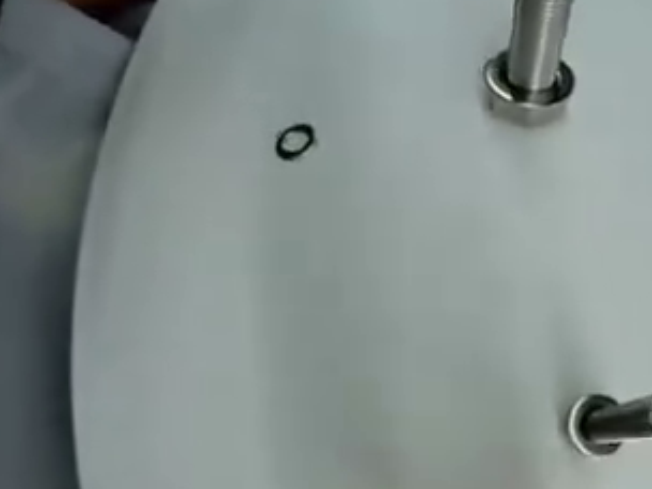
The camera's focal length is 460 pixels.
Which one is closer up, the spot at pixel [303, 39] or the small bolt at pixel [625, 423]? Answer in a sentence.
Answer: I'd say the small bolt at pixel [625, 423].
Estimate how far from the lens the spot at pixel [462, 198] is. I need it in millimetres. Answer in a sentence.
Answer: That's 163 millimetres.
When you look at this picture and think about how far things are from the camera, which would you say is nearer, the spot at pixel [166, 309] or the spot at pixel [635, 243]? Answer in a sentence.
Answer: Pretty sure it's the spot at pixel [635, 243].
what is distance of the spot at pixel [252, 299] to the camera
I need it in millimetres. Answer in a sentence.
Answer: The camera is 171 millimetres from the spot at pixel [252, 299].
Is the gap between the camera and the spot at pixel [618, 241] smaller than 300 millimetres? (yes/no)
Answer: Yes
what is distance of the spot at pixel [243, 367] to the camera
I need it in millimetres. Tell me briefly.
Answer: About 161 millimetres.
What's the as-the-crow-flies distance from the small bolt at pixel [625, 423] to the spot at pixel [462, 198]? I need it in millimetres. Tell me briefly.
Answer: About 100 millimetres.
